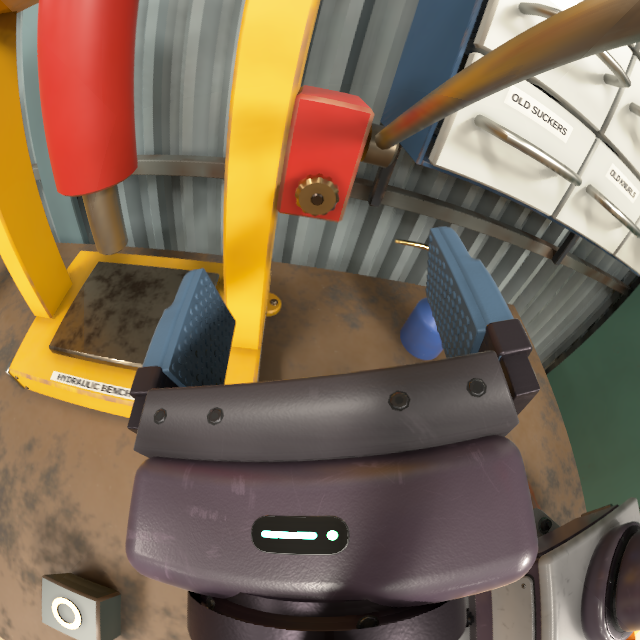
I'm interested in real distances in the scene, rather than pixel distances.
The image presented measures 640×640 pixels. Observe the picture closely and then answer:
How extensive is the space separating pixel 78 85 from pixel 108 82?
0.074 feet

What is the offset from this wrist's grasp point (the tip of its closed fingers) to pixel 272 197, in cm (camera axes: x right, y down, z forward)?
(-3.4, -6.9, 6.9)

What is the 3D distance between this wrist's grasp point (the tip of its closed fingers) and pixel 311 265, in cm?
56.4

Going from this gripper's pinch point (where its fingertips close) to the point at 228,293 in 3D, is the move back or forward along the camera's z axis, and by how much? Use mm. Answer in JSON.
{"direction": "forward", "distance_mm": 141}

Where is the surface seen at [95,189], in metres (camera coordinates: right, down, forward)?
(-0.175, -0.102, 0.173)

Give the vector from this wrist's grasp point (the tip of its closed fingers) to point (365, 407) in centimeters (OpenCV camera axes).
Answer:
(1.0, 3.7, -6.8)

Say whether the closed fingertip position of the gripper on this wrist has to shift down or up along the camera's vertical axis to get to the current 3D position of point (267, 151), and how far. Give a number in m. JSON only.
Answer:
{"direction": "up", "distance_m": 0.091}

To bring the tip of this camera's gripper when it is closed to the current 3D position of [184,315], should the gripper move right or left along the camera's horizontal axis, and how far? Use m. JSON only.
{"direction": "left", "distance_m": 0.051}

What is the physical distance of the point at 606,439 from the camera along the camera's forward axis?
555 millimetres

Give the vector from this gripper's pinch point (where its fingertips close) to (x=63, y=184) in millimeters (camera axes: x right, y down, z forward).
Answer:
(-201, -89, 28)

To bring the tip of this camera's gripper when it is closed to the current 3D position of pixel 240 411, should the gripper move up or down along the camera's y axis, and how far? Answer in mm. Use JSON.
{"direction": "down", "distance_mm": 39}

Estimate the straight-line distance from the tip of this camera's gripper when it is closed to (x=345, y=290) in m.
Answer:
0.41

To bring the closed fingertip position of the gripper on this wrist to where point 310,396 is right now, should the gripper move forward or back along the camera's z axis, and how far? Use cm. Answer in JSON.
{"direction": "back", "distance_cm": 6.4}

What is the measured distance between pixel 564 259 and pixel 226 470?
0.83 m

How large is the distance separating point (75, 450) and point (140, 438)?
34.0 centimetres

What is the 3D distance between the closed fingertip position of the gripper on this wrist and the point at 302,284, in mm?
392

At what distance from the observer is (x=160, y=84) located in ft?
1.11

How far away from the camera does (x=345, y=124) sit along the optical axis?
0.16m

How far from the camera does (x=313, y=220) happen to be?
0.58m

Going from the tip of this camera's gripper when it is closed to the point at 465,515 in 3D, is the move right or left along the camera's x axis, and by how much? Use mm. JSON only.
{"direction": "right", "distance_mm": 27}
